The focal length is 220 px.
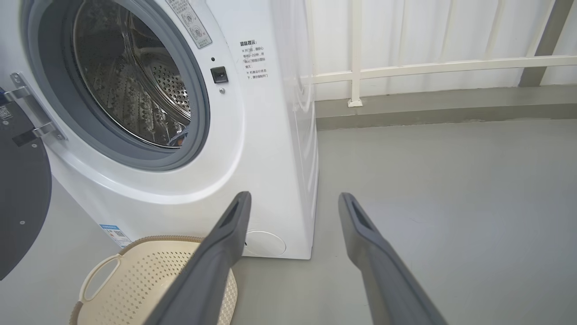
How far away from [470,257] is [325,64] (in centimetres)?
91.1

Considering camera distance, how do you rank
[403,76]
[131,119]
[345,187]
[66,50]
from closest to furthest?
[66,50], [131,119], [345,187], [403,76]

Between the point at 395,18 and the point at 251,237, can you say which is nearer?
the point at 251,237

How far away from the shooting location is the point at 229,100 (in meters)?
0.332

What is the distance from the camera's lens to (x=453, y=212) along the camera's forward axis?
1.931 ft

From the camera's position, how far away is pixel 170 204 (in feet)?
1.540

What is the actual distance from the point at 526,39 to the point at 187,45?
4.499 ft

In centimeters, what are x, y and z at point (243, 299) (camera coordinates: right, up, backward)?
(-9.8, -30.5, -48.5)

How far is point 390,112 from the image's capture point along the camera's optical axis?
3.492ft

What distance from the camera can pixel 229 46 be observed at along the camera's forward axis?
273mm

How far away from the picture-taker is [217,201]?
0.443 metres

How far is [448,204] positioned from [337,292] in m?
0.410

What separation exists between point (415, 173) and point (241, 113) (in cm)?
66.2

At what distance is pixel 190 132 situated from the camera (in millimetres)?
374

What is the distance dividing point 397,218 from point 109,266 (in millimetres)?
703

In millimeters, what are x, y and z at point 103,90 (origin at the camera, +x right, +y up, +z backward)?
(-412, 160, -484)

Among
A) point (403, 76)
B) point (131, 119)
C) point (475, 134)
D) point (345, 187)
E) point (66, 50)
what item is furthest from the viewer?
point (403, 76)

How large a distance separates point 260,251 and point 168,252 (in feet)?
0.699

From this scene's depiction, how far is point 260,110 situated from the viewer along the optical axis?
1.040 feet

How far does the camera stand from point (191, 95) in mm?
332

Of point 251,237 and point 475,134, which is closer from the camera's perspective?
point 251,237

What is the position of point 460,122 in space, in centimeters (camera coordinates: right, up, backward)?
(79.9, 18.1, -100.4)

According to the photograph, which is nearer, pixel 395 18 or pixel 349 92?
pixel 395 18
